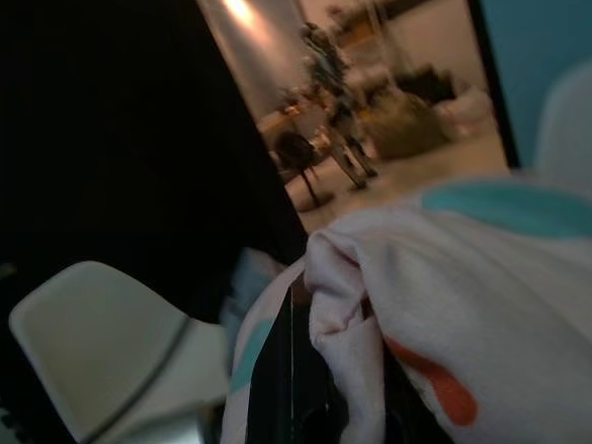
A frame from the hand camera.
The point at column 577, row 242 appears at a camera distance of 101 mm.
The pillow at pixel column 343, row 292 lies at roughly 77 mm from the camera.
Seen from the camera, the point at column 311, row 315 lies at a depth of 77 mm.
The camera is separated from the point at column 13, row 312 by 873 mm.
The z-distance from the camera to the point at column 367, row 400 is 64 mm.
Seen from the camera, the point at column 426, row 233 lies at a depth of 90 mm.
